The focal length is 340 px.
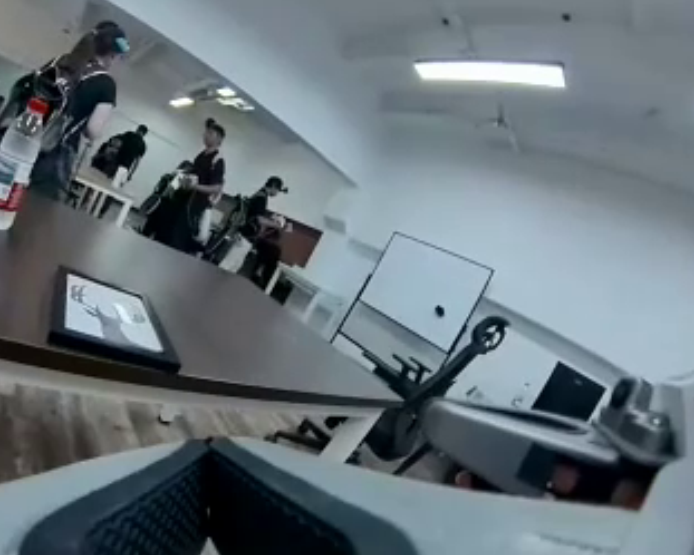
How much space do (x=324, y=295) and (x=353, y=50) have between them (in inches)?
112.06

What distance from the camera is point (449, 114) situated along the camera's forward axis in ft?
12.56

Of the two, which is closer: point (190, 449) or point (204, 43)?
point (190, 449)

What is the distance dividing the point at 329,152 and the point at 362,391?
3.69 m

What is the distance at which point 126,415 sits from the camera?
1150 mm

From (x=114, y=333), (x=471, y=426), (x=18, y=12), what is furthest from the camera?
(x=18, y=12)

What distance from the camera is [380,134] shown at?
453.3 cm

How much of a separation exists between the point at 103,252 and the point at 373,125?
4.37 metres

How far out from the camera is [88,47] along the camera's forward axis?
3.531ft

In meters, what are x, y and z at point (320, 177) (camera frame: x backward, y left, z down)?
(-4.934, 0.340, -1.469)

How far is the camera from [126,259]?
613 millimetres

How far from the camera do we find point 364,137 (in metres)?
4.35

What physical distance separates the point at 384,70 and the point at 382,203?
1.59 m

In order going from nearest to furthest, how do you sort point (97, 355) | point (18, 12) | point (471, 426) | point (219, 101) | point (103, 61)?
point (471, 426) → point (97, 355) → point (103, 61) → point (18, 12) → point (219, 101)

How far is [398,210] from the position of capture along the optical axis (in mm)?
4297

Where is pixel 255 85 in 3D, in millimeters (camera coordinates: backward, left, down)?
(-3036, 788, -1933)

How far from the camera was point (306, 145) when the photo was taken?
3837 millimetres

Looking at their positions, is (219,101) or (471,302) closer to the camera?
(471,302)

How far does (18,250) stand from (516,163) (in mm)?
4348

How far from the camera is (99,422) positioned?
3.294ft

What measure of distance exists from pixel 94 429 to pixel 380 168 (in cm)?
438.5

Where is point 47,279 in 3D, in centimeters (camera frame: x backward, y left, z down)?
(-32.5, 38.5, 0.4)

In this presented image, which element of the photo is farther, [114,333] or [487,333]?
[487,333]
